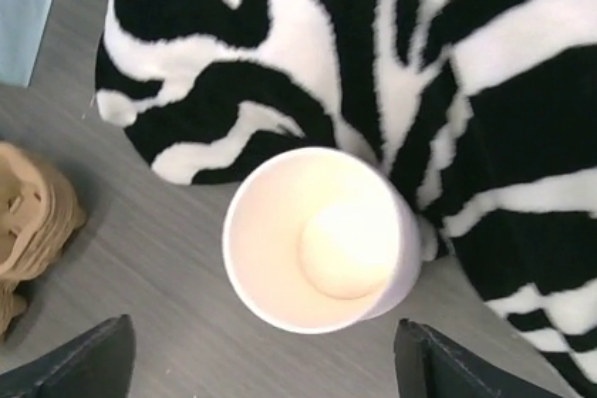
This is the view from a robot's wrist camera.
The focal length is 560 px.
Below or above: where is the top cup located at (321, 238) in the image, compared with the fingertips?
Above.
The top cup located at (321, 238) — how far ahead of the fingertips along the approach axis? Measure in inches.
~4.7 in.
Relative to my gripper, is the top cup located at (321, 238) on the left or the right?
Right.
